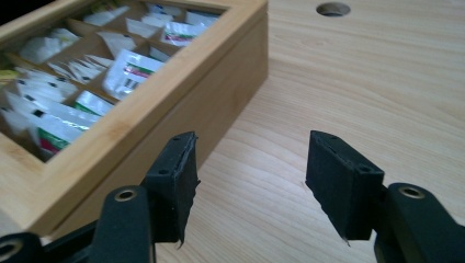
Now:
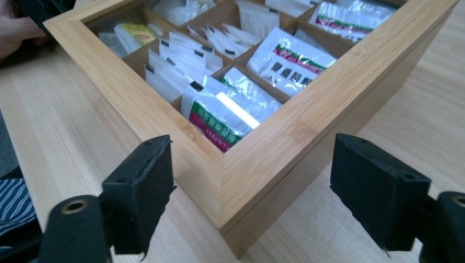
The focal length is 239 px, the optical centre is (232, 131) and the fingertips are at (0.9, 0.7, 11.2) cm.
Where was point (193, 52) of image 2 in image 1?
[48, 84]
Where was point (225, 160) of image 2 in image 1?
[45, 169]
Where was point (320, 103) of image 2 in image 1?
[140, 102]
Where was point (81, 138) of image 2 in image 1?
out of view
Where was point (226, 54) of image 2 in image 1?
[82, 80]
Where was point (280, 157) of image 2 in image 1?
[95, 154]
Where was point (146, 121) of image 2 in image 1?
out of view
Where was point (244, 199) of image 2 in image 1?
[54, 198]
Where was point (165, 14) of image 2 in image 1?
[33, 56]
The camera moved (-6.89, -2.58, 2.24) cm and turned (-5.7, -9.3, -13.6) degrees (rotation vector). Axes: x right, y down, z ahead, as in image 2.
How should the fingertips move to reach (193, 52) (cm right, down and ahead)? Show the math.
Match in image 1: (48, 84)
Lens distortion: small
With the camera's turn undone = (48, 84) rotated by (5.7, 9.3, 13.6) degrees = (116, 30)
Shift in x = 116 - 193 = -77 px
Pixels from centre = 116 - 232 = -116 px
Depth = (focal length · move right - pixels from centre · move ahead) / shift = (239 · (-6.89) - (-116) · 2.24) / (-77) = (-1646.71 - (-259.84)) / (-77) = -1386.87 / (-77) = 18.0 cm
Right of the camera = (x - centre x) · depth / focal length = (193 - 232) · 18.0 / 239 = -2.9 cm
Down from the camera = (y - centre y) · depth / focal length = (52 - 131) · 18.0 / 239 = -5.9 cm
Offset = (right, down, depth) - fingertips = (-2.9, -5.9, 18.0) - (0.9, 0.7, 11.2) = (-3.8, -6.6, 6.8) cm
Between the fingers? no
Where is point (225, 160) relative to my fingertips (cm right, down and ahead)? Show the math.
Match in image 1: (45, 169)
Lens distortion: small
With the camera's turn undone = (45, 169) rotated by (5.7, 9.3, 13.6) degrees = (100, 107)
Shift in x = 100 - 225 = -125 px
Pixels from centre = 100 - 232 = -132 px
Depth = (focal length · move right - pixels from centre · move ahead) / shift = (239 · (-6.89) - (-132) · 2.24) / (-125) = (-1646.71 - (-295.68)) / (-125) = -1351.03 / (-125) = 10.8 cm
Right of the camera = (x - centre x) · depth / focal length = (225 - 232) · 10.8 / 239 = -0.3 cm
Down from the camera = (y - centre y) · depth / focal length = (160 - 131) · 10.8 / 239 = 1.3 cm
Offset = (right, down, depth) - fingertips = (-0.3, 1.3, 10.8) - (0.9, 0.7, 11.2) = (-1.2, 0.6, -0.4) cm
Between the fingers? yes
